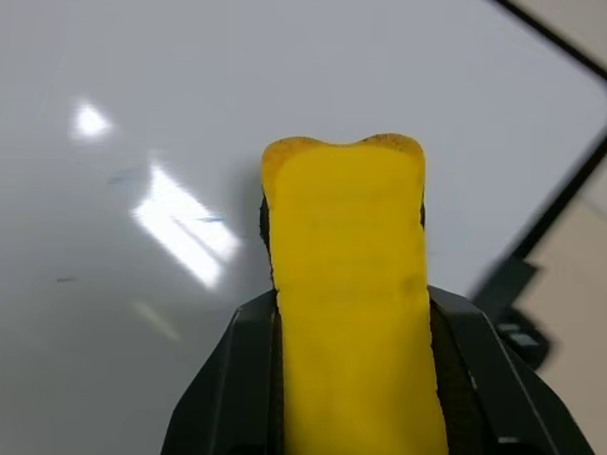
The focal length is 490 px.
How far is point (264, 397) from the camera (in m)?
0.066
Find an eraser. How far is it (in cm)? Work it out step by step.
Location: (355, 340)
Edges: (281, 324), (429, 313)
Apparent span = √((429 - 281)² + (324 - 313)²) = 148 px
True span ≈ 2.5 cm
Distance from the camera = focal length × true span / apparent span = 490 × 2.5 / 148 = 8.3 cm
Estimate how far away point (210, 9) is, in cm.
12.7
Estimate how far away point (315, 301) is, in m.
0.084
